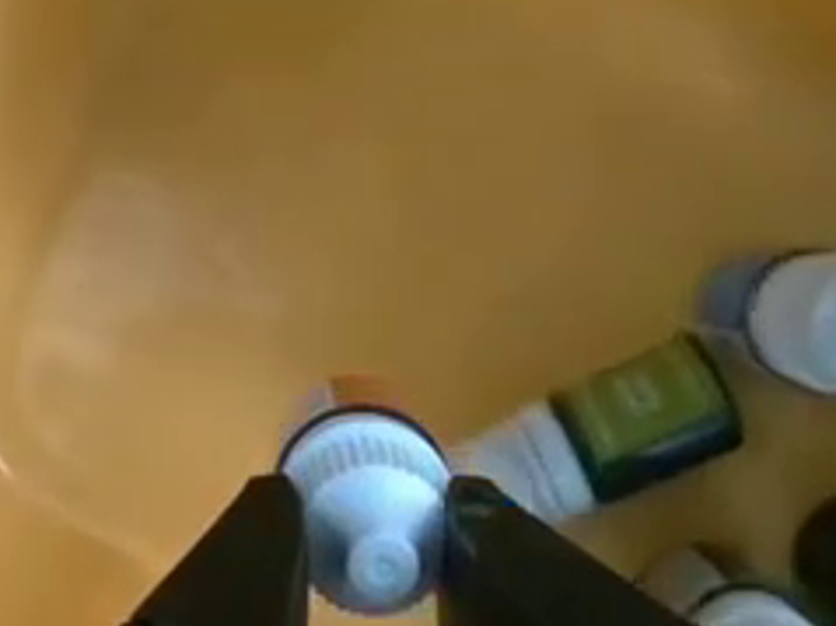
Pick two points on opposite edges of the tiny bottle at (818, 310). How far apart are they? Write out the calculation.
Actual span ≈ 1.7 cm
Edge pixels: (818, 253), (818, 389)
Apparent span = 389 − 253 = 136 px
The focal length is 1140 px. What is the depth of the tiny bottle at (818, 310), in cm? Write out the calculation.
Depth = focal length × actual span / apparent span = 1140 × 1.7 / 136 = 14.2 cm
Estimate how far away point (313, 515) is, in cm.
10.5
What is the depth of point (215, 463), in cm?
18.3
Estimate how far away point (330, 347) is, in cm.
18.0
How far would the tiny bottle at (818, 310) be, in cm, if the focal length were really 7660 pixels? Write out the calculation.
Depth = focal length × actual span / apparent span = 7660 × 1.7 / 136 = 95.8 cm
